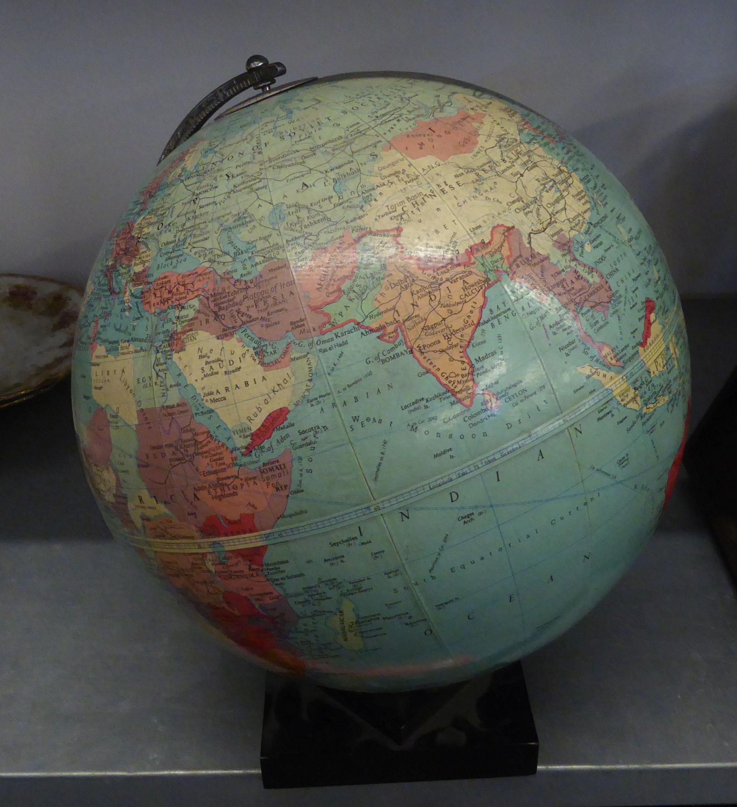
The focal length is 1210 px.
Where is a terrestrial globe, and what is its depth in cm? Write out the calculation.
Pixel: (383, 378)
Endpoints: (165, 160), (601, 596)
Apparent size = √((601 − 165)² + (596 − 160)²) = 617 px
True size ≈ 27.6 cm
Distance from the camera = focal length × true size ÷ apparent size = 1210 × 27.6 ÷ 617 = 54.1 cm
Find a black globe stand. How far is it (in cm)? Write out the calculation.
Pixel: (397, 732)
Endpoints: (261, 739), (532, 727)
Apparent size = √((532 − 261)² + (739 − 727)²) = 271 px
True size ≈ 14.6 cm
Distance from the camera = focal length × true size ÷ apparent size = 1210 × 14.6 ÷ 271 = 65.2 cm
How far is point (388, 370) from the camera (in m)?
0.519
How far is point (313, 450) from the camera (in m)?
0.525
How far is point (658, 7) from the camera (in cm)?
87.5
